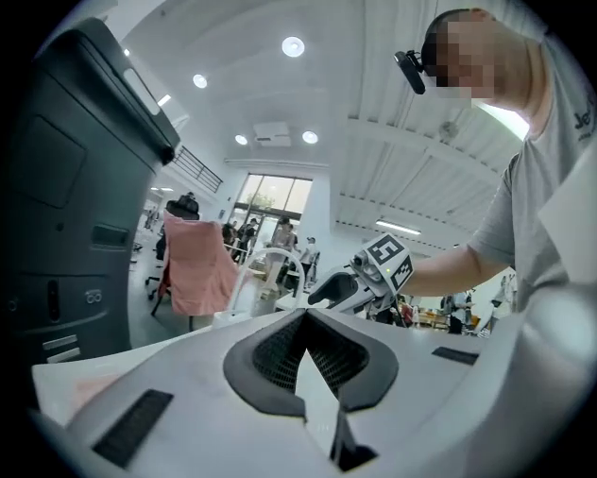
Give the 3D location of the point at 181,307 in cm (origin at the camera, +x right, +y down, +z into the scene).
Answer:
(-71.4, 41.8, 68.6)

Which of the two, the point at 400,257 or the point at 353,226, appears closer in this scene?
the point at 400,257

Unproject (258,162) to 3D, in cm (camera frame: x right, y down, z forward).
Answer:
(-178.3, -339.6, 573.3)

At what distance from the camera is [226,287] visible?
0.924 meters

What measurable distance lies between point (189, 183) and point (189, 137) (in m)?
1.783

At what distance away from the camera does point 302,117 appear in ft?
12.333

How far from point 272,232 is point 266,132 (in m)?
3.918

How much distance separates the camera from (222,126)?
15.096ft

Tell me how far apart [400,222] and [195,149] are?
7522 millimetres

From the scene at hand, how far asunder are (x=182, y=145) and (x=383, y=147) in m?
6.198

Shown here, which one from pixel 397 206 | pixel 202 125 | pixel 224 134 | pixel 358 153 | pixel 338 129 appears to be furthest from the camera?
pixel 224 134

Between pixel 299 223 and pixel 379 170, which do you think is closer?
pixel 379 170

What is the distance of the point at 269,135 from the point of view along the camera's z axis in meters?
4.559

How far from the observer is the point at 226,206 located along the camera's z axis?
19.963 ft

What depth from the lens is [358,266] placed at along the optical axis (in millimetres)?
246

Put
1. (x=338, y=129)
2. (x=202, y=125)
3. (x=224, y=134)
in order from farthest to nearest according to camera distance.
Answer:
(x=224, y=134) > (x=202, y=125) > (x=338, y=129)

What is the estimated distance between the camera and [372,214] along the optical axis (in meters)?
3.612

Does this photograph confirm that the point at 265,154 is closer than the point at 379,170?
No

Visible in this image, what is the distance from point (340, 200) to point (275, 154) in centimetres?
406.0

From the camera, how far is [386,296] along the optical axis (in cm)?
20.6

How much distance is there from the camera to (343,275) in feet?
0.873

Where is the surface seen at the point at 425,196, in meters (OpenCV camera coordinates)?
(2.404, -0.801, 2.094)

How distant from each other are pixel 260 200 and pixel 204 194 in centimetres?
246.6
